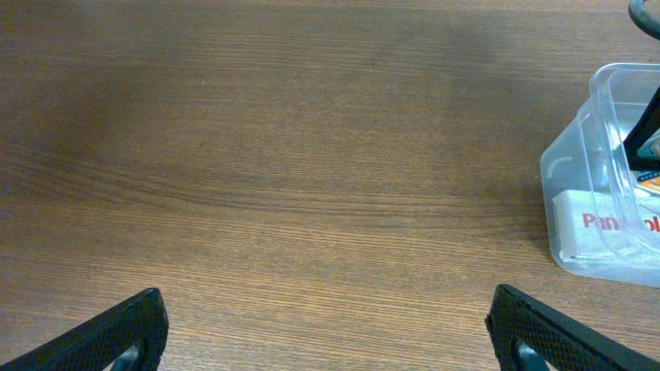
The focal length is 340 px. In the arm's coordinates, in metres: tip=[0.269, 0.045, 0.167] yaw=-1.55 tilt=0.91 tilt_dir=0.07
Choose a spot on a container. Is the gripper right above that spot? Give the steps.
Container: at (601, 211)
Where the gripper would land: (345, 332)
Offset right in the picture ≈ 0.197 m
Offset up in the picture ≈ 0.082 m
Picture right, in the arm's axes = (cos(yaw), sin(yaw)) = (cos(-1.55), sin(-1.55)) = (0.021, -1.000)
Picture up, in the arm's axes = (-sin(yaw), cos(yaw)) = (1.000, 0.021)
Move = offset right × picture right + offset up × picture up = 0.197 × (0.021, -1.000) + 0.082 × (1.000, 0.021) = (0.086, -0.195) m
Target = tip + move = (0.269, 0.045) + (0.086, -0.195) = (0.355, -0.150) m
Distance to move = √(0.086² + (-0.195)²) = 0.213 m
Lined up (within 0.02 m)? 0.213 ≥ 0.02, so no
